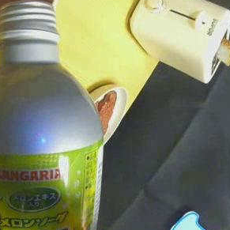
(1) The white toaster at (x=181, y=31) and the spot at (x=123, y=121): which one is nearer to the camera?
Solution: The white toaster at (x=181, y=31).
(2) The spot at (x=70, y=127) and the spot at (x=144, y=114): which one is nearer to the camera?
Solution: The spot at (x=70, y=127).
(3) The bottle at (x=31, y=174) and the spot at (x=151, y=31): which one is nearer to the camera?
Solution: The bottle at (x=31, y=174).
